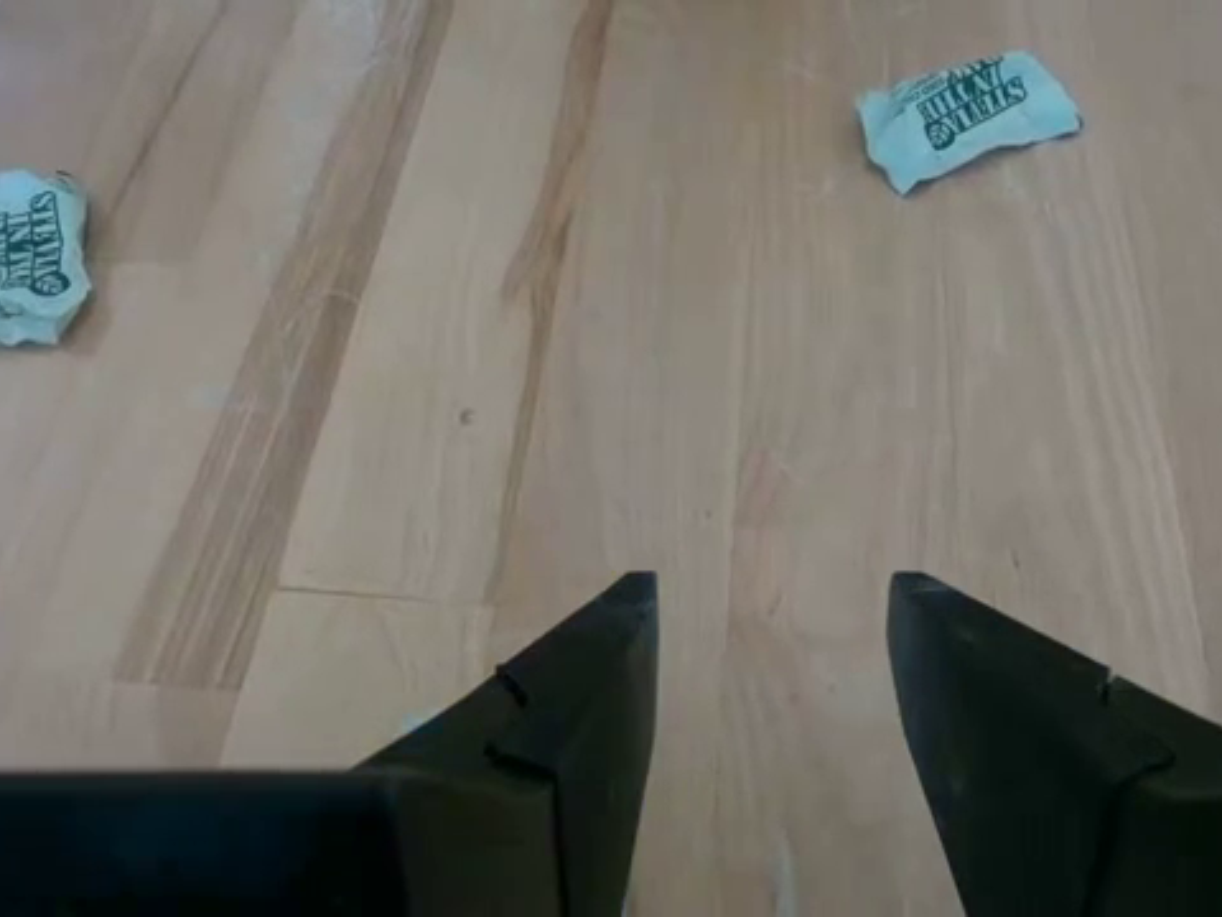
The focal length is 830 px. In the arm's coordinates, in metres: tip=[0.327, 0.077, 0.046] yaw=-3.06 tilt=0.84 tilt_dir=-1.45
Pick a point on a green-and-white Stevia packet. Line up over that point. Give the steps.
Green-and-white Stevia packet: pixel (21, 291)
Going straight down, the gripper lands at: (758, 690)
Gap right in the image ~ -0.172 m
Gap up in the image ~ 0.091 m
Image right, in the arm's axes = (cos(yaw), sin(yaw)) = (cos(-3.06), sin(-3.06)) = (-0.997, -0.082)
Image up, in the arm's axes = (-sin(yaw), cos(yaw)) = (0.082, -0.997)
Move = gap right * image right + gap up * image up = -0.172 * (-0.997, -0.082) + 0.091 * (0.082, -0.997) = (0.179, -0.077) m
Goal = tip + move = (0.327, 0.077) + (0.179, -0.077) = (0.506, 0.000) m
Distance to move = sqrt(0.179**2 + (-0.077)**2) = 0.195 m
Lined up before moving (within 0.02 m)? 0.195 >= 0.02, so no
